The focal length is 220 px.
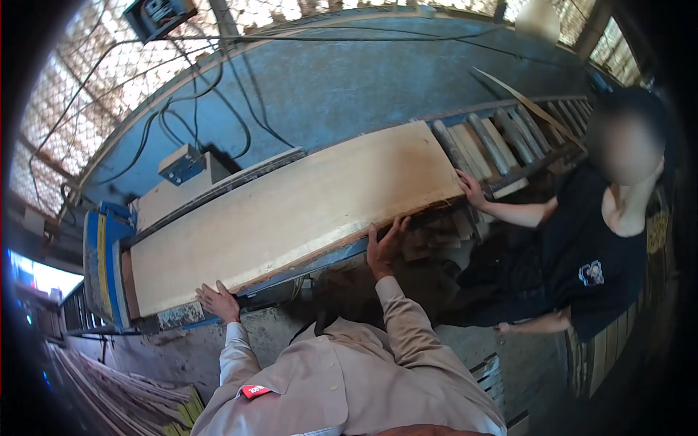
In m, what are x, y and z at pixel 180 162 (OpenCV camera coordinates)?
(-0.671, -0.226, 0.669)

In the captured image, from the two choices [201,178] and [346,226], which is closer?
[346,226]

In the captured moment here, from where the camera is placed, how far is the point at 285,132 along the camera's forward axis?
119.7 cm

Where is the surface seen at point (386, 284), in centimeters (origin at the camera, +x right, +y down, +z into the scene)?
(8.9, 16.2, 54.2)

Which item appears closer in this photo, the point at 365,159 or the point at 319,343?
the point at 319,343

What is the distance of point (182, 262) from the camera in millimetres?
653

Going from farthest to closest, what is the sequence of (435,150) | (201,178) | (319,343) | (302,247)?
(201,178), (435,150), (302,247), (319,343)

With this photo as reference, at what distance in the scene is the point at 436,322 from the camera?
1.280 meters

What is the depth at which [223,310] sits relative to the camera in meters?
0.566

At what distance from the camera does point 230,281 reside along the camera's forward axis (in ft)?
2.042

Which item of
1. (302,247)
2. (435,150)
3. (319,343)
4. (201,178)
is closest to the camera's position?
(319,343)

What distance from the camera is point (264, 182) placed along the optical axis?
699 millimetres

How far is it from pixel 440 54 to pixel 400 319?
1276mm

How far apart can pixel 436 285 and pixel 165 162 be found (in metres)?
1.732

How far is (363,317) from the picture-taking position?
131.3 centimetres

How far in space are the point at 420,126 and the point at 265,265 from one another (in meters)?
0.714

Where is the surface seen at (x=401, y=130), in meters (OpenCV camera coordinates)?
(0.182, -0.318, 0.736)

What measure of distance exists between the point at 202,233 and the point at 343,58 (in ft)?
3.125

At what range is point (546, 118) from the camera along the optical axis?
2.617ft

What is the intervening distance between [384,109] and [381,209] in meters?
0.923

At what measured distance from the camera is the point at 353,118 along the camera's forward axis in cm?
130.1

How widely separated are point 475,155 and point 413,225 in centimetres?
67.4

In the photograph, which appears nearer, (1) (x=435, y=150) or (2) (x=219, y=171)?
(1) (x=435, y=150)
